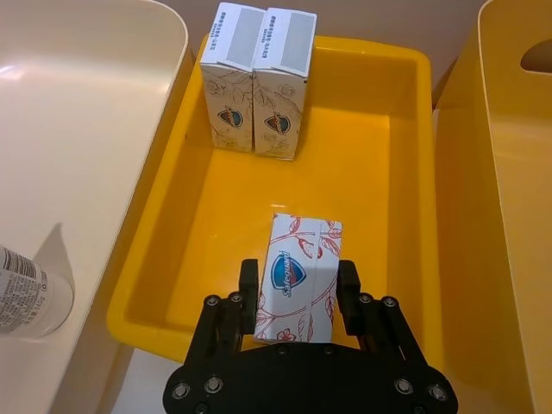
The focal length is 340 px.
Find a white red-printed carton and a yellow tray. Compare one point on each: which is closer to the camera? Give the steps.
White red-printed carton: at (299, 278), depth ≈ 16.4 cm
Yellow tray: at (360, 172), depth ≈ 29.8 cm
Comparison: 16.4 < 29.8
Answer: white red-printed carton
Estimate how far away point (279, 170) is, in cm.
29.9
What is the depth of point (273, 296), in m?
0.161
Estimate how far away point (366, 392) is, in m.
0.104
